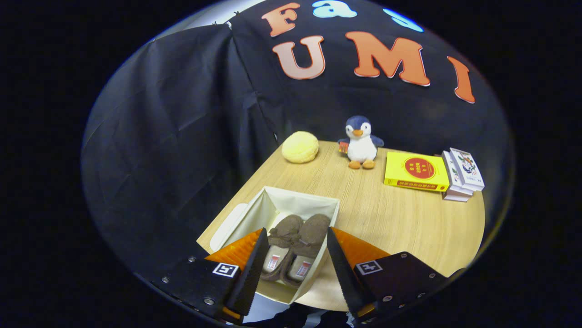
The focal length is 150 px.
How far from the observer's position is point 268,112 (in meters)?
1.004

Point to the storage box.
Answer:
(318, 259)

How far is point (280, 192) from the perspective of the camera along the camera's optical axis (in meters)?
0.354

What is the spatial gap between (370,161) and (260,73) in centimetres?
91.4

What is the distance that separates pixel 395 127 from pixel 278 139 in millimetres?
854

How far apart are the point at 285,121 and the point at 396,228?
3.294ft

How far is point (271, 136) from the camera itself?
3.673 ft

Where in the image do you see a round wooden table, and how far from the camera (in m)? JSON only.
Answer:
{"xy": [400, 218], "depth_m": 0.362}

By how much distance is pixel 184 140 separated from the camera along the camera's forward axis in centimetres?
67.1

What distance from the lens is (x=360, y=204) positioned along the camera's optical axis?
1.466 feet

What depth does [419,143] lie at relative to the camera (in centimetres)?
57.2

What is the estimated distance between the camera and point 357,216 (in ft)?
1.363

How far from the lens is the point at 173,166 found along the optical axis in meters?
0.641

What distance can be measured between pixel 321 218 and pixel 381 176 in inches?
13.59

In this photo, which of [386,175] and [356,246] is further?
[386,175]

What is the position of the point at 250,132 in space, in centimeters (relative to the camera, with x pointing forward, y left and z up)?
(100.0, 31.8, 30.7)

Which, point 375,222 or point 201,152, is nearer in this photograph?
point 375,222

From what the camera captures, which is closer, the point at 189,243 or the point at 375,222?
the point at 375,222

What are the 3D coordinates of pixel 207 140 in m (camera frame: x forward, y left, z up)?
(0.804, 0.550, 0.208)
